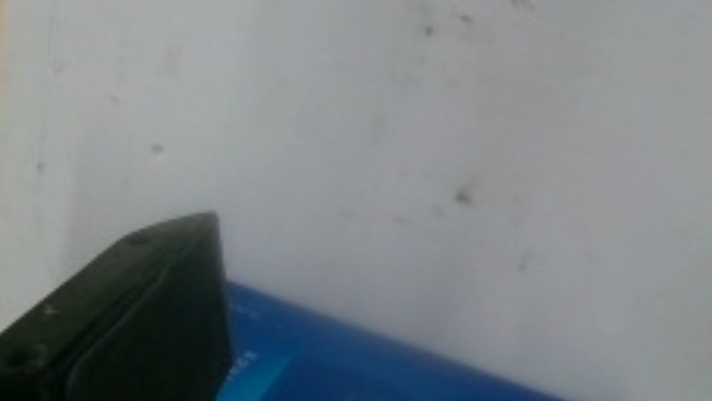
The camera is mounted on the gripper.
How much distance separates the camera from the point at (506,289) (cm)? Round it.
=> About 31 centimeters.
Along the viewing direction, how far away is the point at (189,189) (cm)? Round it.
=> Approximately 36 centimeters.
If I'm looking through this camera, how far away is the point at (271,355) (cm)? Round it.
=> About 30 centimeters from the camera.
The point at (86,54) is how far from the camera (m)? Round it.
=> 0.36 meters from the camera.
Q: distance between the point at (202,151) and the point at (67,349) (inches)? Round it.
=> The distance is about 11 inches.
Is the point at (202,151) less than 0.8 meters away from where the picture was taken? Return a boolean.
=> True
